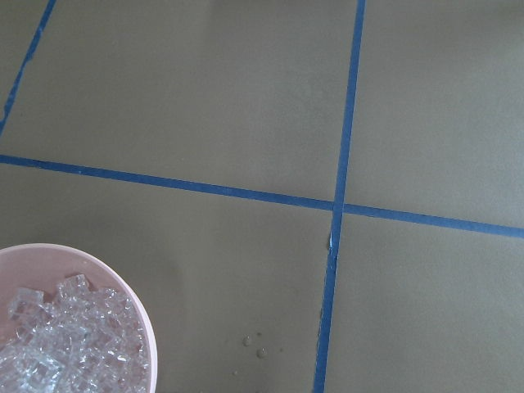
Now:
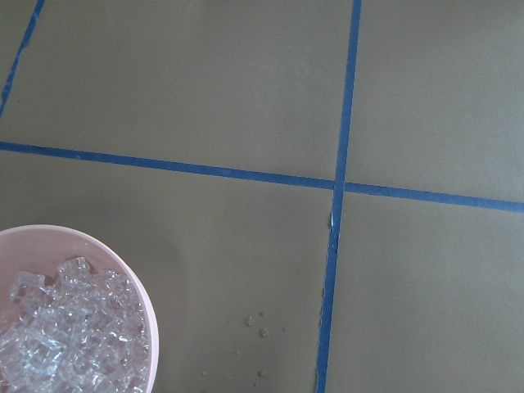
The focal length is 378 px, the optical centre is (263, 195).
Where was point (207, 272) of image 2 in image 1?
[206, 291]
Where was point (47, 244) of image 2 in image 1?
[47, 262]
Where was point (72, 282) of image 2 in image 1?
[71, 299]
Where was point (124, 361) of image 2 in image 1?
[121, 381]
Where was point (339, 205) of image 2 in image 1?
[338, 226]
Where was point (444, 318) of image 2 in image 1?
[440, 341]
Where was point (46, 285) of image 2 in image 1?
[45, 302]
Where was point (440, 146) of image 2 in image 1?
[437, 170]
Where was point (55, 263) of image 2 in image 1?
[54, 279]
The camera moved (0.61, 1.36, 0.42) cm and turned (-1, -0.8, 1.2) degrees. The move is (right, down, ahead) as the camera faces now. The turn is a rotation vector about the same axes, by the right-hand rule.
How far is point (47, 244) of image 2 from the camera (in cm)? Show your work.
In image 1: (47, 262)
Lens distortion: small
Corrected for the turn = (47, 262) rotated by (1, 0.8, -1.2) degrees = (56, 259)
Shift in y = 259 - 244 = 15 px
Pixels from centre = 259 - 195 = 64 px
Depth = (focal length * move down - pixels from centre * move ahead) / shift = (378 * 1.36 - 64 * 0.42) / 15 = (514.08 - 26.88) / 15 = 487.2 / 15 = 32.5 cm
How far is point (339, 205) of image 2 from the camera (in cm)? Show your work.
In image 1: (338, 226)
Lens distortion: small
Corrected for the turn = (338, 226) rotated by (1, 0.8, -1.2) degrees = (344, 218)
Shift in y = 218 - 205 = 13 px
Pixels from centre = 218 - 195 = 23 px
Depth = (focal length * move down - pixels from centre * move ahead) / shift = (378 * 1.36 - 23 * 0.42) / 13 = (514.08 - 9.66) / 13 = 504.42 / 13 = 38.8 cm
